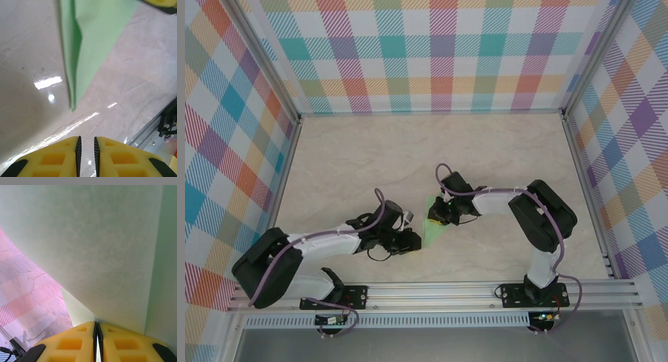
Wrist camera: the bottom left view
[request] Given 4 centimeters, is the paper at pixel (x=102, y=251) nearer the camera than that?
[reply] nope
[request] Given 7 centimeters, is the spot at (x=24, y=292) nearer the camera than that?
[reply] nope
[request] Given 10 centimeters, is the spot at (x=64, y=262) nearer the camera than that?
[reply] yep
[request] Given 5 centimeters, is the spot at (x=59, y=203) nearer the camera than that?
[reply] nope
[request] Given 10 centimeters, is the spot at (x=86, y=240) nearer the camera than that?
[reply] yep
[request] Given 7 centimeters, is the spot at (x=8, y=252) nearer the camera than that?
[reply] nope
